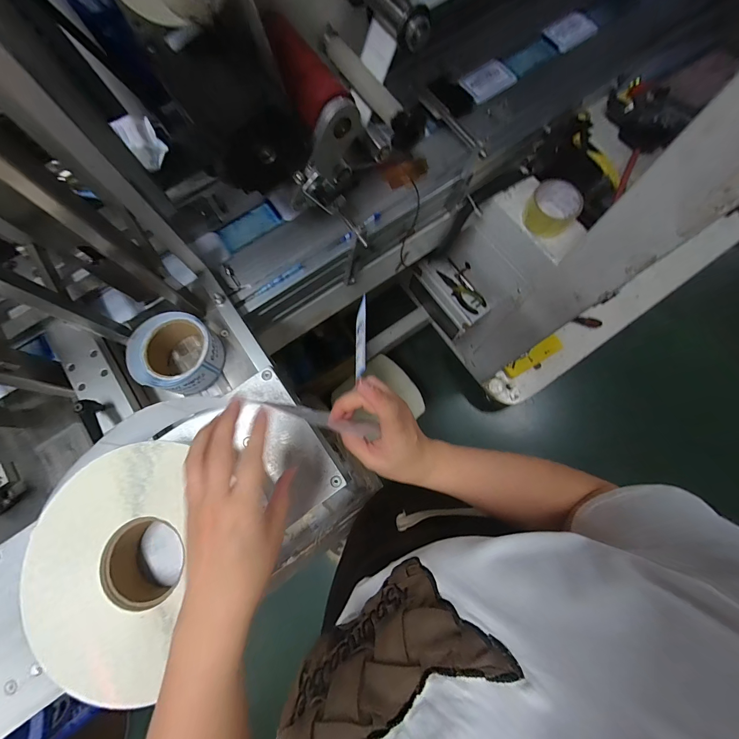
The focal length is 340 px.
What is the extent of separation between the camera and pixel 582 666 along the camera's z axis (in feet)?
0.555

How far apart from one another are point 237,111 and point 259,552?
39.2cm

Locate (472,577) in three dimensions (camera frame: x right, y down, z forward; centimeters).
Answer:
(7.0, 14.2, 23.3)

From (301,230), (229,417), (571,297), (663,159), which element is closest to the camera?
(229,417)

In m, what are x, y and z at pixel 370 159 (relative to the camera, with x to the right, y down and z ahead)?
(0.002, -0.322, 0.525)

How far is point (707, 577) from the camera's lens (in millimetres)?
181

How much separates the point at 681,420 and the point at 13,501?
1695mm

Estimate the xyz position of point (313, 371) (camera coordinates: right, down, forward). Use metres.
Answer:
(-0.186, 0.008, 1.144)

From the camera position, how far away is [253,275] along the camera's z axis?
0.528 m

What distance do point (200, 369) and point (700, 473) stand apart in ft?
5.178

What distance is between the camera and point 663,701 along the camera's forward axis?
0.485 feet

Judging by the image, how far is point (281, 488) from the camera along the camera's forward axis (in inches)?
11.91

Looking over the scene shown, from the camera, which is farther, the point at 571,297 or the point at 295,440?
the point at 571,297

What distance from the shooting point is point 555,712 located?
16.2 centimetres

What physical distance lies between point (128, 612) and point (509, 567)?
360 millimetres

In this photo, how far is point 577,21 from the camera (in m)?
0.612

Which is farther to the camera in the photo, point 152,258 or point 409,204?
point 409,204

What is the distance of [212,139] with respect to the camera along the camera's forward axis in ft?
1.103

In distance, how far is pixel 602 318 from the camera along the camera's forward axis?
1.238 metres

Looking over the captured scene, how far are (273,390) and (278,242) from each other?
0.251 metres

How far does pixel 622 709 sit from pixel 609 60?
88.2cm

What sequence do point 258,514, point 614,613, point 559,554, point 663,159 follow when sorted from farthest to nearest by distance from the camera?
point 663,159
point 258,514
point 559,554
point 614,613

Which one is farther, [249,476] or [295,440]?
[295,440]
